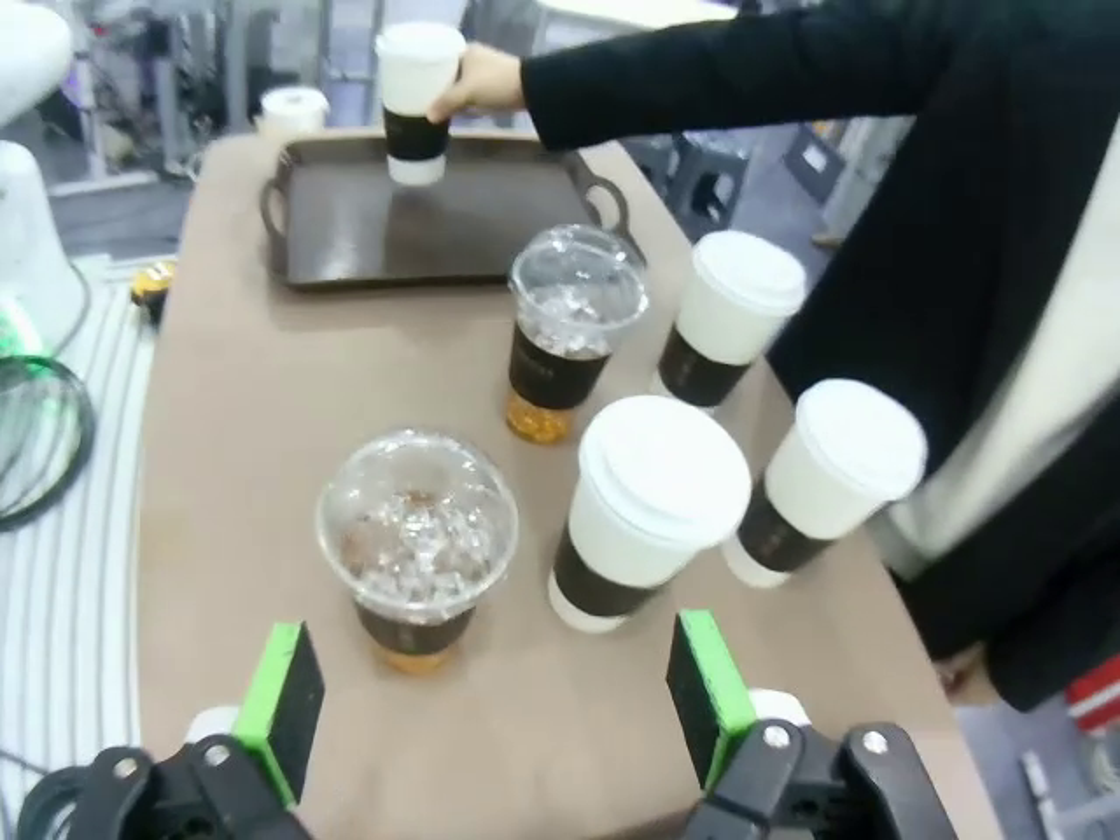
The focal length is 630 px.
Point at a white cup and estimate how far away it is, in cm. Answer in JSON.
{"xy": [744, 289], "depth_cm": 43.2}
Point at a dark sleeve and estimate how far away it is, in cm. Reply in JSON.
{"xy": [842, 56], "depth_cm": 45.5}
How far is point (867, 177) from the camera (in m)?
2.410
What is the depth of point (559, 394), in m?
0.456
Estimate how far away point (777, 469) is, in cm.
40.2
